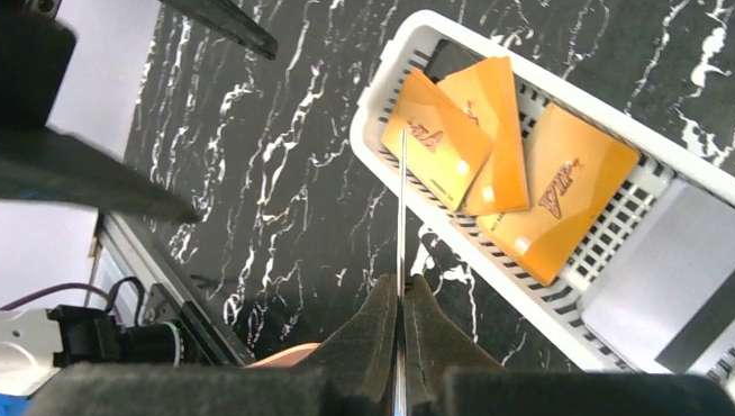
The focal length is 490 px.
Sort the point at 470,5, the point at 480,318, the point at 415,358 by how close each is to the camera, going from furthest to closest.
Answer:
1. the point at 470,5
2. the point at 480,318
3. the point at 415,358

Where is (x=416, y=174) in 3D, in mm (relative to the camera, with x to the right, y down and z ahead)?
(33, -22, 328)

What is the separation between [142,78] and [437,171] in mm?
590

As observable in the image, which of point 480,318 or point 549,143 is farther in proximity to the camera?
point 480,318

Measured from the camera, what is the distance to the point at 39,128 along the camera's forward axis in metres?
0.192

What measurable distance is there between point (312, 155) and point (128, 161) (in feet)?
1.408

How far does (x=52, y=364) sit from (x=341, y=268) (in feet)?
0.923

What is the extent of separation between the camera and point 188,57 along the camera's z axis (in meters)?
0.635

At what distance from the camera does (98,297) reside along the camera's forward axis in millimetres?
787

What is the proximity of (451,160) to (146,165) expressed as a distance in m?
0.533

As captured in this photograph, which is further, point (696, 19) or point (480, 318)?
point (480, 318)

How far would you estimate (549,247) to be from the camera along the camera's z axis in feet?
0.856

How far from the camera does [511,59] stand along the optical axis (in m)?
0.263

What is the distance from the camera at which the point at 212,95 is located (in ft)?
1.908

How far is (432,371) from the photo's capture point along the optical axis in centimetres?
7.4

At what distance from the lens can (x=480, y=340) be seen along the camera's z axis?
0.308 meters

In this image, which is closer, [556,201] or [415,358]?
[415,358]

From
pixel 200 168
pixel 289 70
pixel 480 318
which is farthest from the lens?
pixel 200 168

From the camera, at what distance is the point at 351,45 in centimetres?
41.9

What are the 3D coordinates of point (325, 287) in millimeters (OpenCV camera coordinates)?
(-35, 68, 418)

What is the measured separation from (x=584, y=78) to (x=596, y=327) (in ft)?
0.464

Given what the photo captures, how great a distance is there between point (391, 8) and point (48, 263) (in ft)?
2.225

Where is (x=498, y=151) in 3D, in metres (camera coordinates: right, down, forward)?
(0.075, -0.032, 0.275)
